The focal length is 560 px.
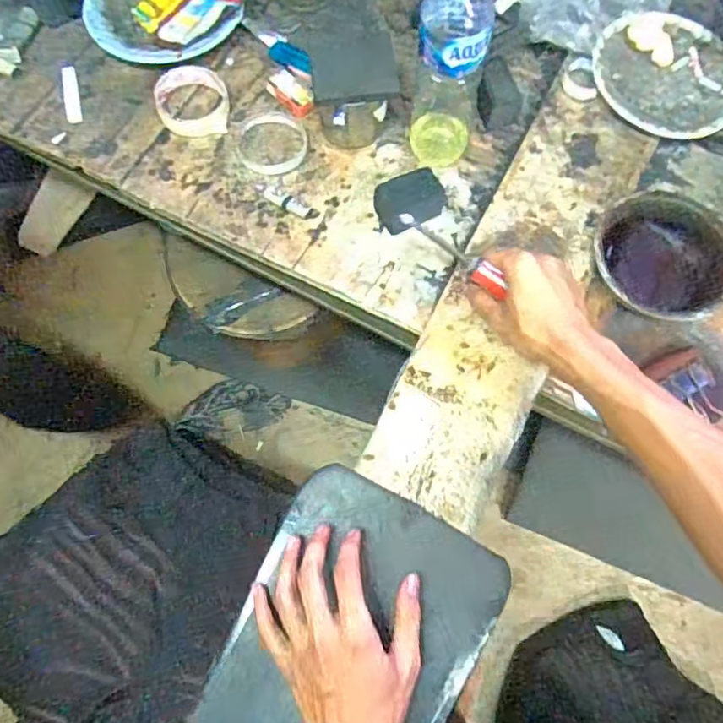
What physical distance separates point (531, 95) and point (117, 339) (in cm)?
114.2

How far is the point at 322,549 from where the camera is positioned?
452mm

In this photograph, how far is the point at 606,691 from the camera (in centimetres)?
117.4

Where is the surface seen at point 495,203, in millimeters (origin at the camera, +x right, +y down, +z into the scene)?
(147, -173, 616)

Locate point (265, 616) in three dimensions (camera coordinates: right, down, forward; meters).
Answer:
(-0.077, 0.204, 0.450)

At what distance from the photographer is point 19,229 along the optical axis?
1.431m

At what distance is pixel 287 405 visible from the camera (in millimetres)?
1407

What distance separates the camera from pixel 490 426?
530 millimetres

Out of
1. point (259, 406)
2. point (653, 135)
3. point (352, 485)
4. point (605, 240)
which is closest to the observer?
point (352, 485)

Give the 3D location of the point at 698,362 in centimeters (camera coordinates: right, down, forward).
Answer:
(32.6, 0.1, 54.3)

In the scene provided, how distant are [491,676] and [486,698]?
43mm

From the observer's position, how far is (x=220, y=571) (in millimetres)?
769

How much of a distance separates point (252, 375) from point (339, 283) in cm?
86.3

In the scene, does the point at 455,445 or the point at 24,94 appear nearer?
the point at 455,445

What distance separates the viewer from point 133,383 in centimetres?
143.2

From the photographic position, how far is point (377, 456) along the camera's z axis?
1.730 ft

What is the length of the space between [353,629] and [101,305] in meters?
1.264

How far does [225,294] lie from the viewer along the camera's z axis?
104.5 cm

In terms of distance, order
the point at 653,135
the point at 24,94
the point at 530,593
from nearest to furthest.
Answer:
the point at 653,135 → the point at 24,94 → the point at 530,593

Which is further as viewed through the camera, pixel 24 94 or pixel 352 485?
pixel 24 94

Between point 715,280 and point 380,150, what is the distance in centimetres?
38.4

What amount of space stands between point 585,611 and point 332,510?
1.003 m

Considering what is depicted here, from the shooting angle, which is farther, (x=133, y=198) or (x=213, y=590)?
(x=213, y=590)
